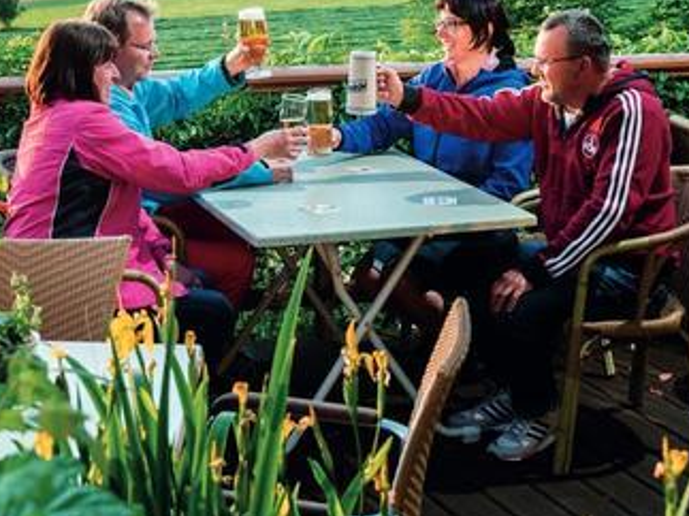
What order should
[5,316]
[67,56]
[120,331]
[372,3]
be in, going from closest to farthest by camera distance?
[120,331] < [5,316] < [67,56] < [372,3]

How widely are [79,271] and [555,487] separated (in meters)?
1.61

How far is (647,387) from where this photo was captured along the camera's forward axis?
16.7ft

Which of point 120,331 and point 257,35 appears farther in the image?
point 257,35

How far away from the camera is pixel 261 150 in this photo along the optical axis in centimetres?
466

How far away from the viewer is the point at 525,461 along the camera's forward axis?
4444mm

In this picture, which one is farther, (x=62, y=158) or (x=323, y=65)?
(x=323, y=65)

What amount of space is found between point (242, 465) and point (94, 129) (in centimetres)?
235

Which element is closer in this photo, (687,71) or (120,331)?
(120,331)

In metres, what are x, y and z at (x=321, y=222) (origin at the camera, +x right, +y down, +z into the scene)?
(-0.06, -0.10, 4.19)

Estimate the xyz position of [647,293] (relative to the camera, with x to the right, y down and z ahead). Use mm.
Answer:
(854, 99, 4416)

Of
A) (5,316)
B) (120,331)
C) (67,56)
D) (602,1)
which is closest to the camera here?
(120,331)

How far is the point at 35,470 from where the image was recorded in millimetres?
942

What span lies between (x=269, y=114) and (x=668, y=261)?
1.63 meters

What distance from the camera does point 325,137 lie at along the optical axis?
4.76 metres

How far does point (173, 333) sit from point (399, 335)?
3571mm

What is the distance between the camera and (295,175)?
15.7 feet

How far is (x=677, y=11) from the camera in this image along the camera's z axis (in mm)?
10735

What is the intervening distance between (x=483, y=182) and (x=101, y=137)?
152 centimetres

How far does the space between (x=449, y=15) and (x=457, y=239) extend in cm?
71

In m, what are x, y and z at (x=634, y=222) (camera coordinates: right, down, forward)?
(0.82, -0.10, 4.40)

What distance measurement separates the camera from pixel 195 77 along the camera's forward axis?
5.01m

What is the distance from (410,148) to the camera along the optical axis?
18.3ft
